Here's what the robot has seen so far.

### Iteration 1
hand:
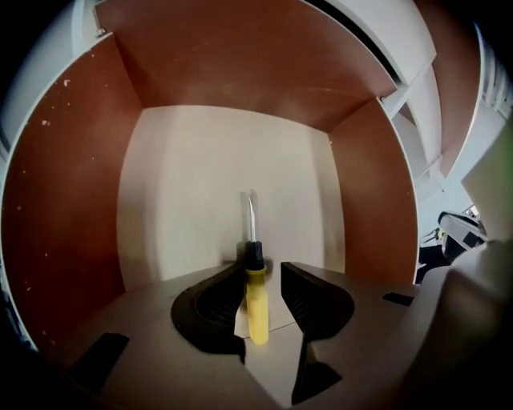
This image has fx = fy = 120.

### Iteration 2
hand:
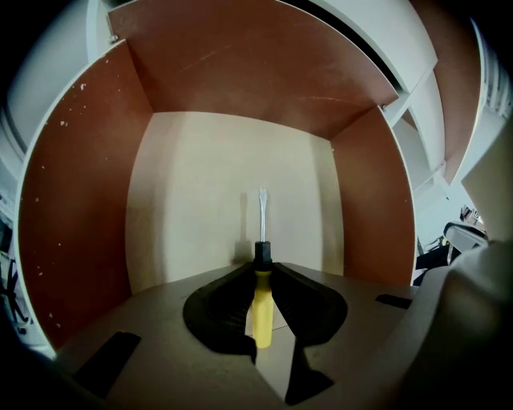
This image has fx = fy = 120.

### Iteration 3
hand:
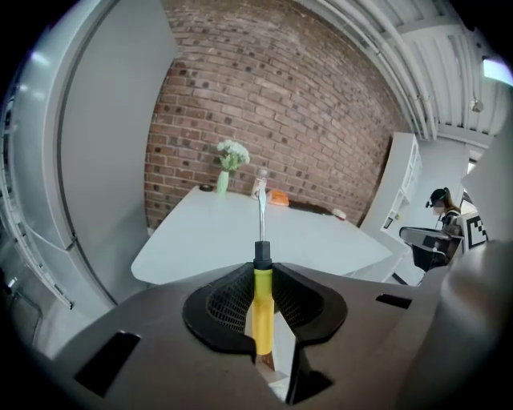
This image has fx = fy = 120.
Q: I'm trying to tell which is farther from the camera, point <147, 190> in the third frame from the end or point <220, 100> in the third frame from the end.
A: point <220, 100> in the third frame from the end
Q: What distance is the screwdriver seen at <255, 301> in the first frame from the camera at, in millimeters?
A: 94
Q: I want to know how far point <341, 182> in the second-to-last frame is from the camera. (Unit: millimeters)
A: 158
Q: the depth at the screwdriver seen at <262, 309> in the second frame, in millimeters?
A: 99
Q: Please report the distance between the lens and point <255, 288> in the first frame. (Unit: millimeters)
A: 98
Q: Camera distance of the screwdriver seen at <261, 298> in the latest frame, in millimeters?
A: 97
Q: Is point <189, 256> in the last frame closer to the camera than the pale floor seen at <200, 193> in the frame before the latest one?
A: no
